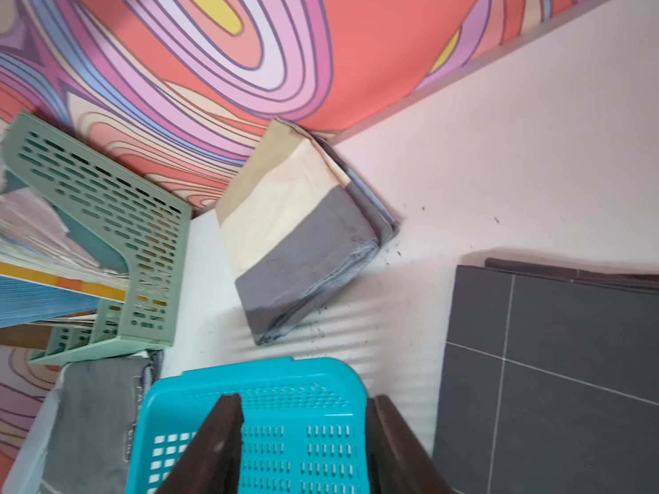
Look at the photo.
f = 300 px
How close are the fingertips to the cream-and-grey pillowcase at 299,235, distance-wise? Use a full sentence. The Euclidean distance from the gripper fingertips to the cream-and-grey pillowcase at 299,235 is 0.309 m.
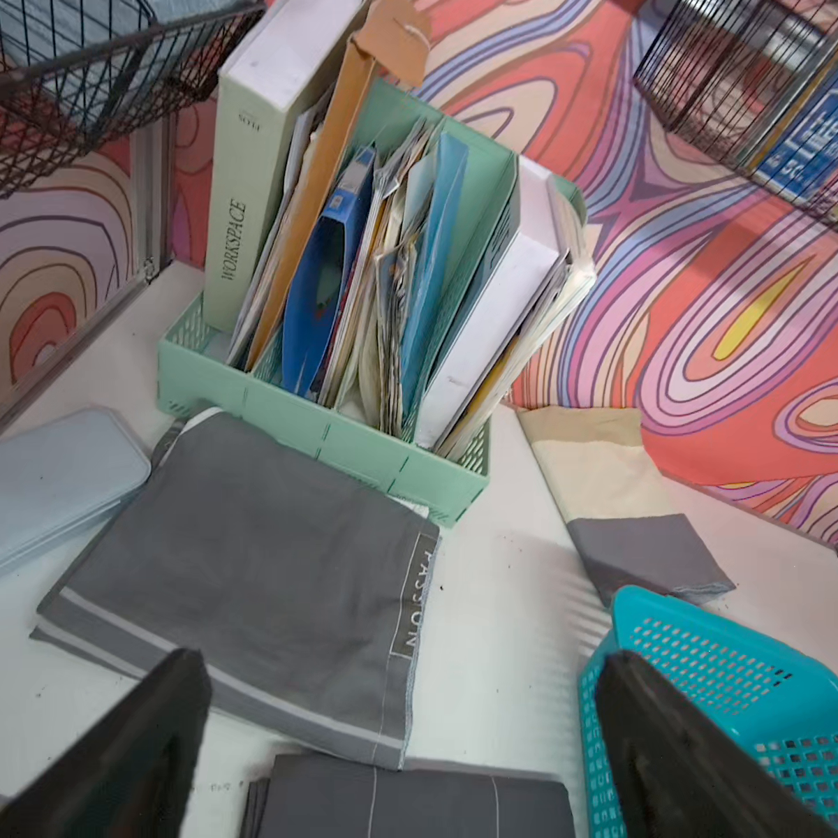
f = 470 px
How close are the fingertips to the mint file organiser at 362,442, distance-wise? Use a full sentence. The Euclidean distance from the gripper fingertips to the mint file organiser is 0.352 m.
